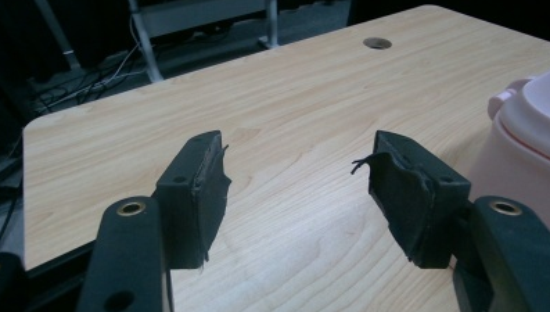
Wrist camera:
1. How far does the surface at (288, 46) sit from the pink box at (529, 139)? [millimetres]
435
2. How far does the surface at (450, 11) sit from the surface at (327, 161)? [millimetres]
541
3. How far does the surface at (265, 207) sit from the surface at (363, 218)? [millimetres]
91
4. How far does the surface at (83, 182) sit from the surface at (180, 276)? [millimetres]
161
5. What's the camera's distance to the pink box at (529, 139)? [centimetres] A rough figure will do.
15
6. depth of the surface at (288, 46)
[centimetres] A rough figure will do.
53
